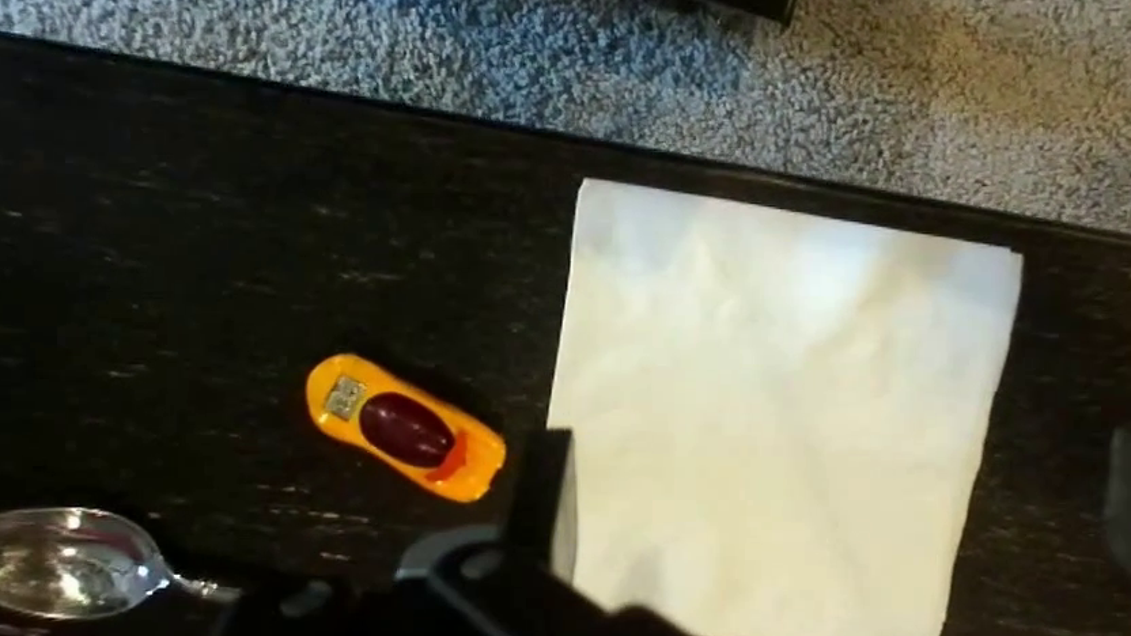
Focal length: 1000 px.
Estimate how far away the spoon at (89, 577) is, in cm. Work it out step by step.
Physical span ≈ 4.1 cm
Opposite edges: (89, 508), (89, 620)
Apparent span = 620 − 508 = 112 px
Distance = focal length × physical span / apparent span = 1000 × 4.1 / 112 = 36.6 cm
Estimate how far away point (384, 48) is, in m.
0.775
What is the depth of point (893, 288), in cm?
36.7
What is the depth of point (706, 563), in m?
0.380
